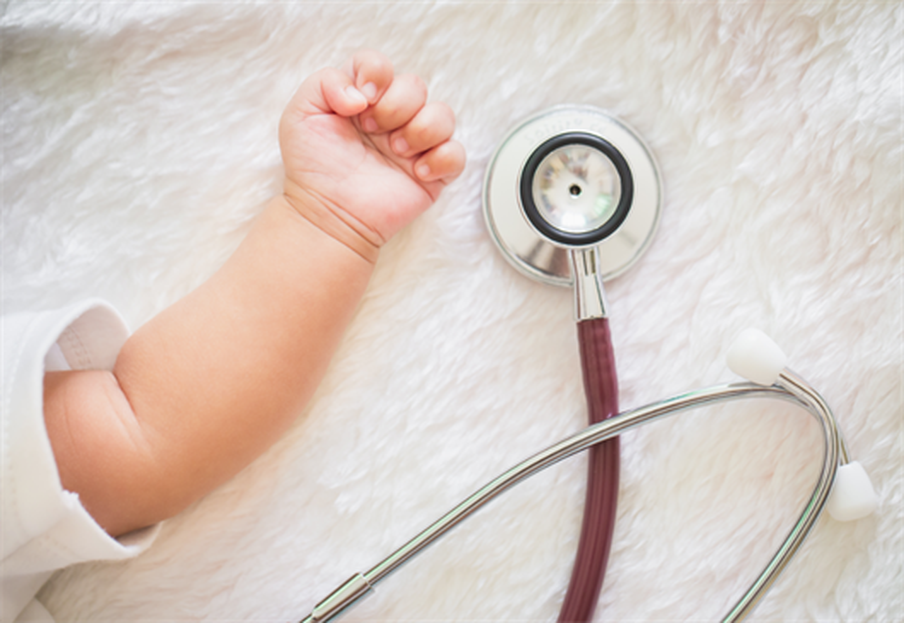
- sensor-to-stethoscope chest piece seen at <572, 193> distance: 9 in.
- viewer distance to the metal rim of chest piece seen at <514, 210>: 9 in.
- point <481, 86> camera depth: 9 in.
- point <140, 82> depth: 9 in.
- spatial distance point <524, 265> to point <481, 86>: 2 in.
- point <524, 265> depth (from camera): 9 in.
